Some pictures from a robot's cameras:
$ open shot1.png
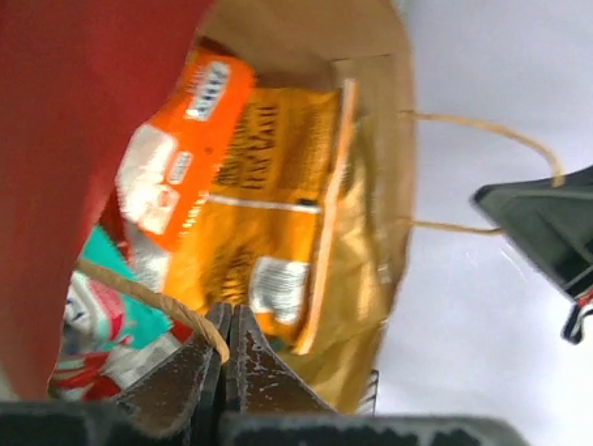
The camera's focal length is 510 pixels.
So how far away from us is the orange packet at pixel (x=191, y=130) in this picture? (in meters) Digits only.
0.324
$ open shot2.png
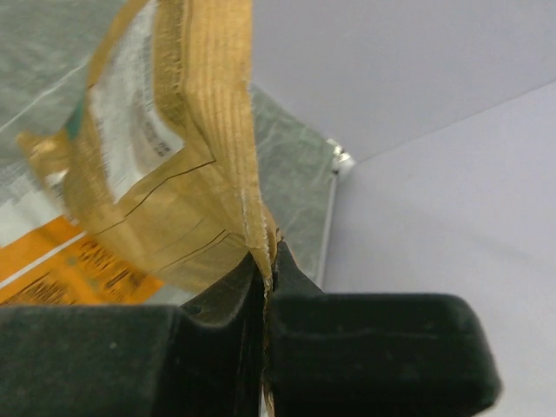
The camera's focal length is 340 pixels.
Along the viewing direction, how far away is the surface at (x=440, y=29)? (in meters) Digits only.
0.352
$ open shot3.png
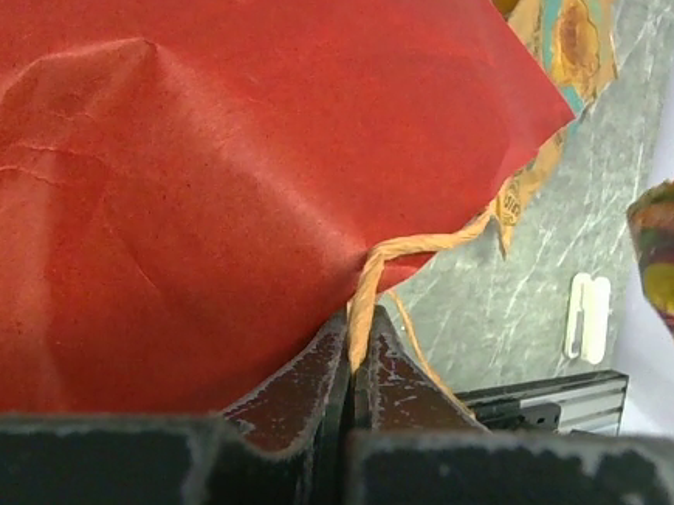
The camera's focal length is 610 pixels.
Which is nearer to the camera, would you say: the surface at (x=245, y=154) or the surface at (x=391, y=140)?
surface at (x=245, y=154)
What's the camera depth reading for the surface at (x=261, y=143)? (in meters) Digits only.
0.153
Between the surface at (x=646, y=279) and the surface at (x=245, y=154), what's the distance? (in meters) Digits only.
0.245
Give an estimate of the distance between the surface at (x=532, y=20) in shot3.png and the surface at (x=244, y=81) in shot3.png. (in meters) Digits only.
0.394
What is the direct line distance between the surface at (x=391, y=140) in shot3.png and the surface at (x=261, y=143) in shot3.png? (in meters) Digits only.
0.041
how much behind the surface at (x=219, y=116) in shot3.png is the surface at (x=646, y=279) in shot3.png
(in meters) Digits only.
0.154
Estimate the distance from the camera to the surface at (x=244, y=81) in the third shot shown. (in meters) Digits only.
0.159
